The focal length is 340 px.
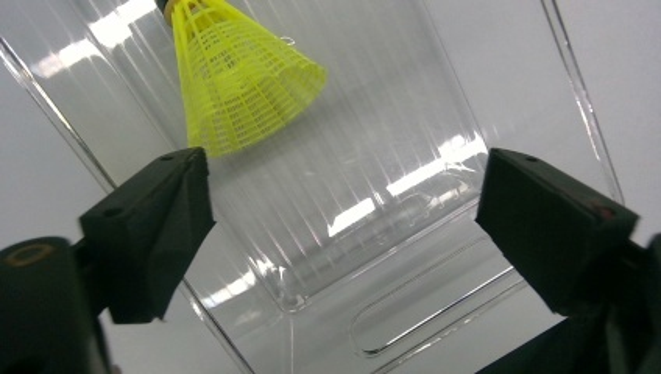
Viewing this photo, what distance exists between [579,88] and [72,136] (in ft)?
0.925

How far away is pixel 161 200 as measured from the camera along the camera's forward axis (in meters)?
0.077

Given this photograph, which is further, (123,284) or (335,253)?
(335,253)

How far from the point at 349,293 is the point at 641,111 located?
216mm

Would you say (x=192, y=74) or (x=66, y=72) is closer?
(x=192, y=74)

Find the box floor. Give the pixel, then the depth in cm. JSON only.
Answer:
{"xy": [374, 156], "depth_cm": 19.1}

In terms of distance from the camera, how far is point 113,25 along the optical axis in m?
0.159

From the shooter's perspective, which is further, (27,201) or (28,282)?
(27,201)

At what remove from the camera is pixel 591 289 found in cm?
7.3

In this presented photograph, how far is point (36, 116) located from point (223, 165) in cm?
9.0

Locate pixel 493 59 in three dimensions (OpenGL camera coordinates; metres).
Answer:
(0.092, 0.072, -0.191)

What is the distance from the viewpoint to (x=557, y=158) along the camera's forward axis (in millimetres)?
210

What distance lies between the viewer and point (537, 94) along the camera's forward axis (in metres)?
0.199

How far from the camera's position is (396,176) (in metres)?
0.195

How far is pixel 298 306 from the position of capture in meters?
0.202

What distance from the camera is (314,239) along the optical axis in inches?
7.67

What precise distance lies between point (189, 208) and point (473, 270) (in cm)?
18.6

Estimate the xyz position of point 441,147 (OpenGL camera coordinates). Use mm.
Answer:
(64, 23, -196)
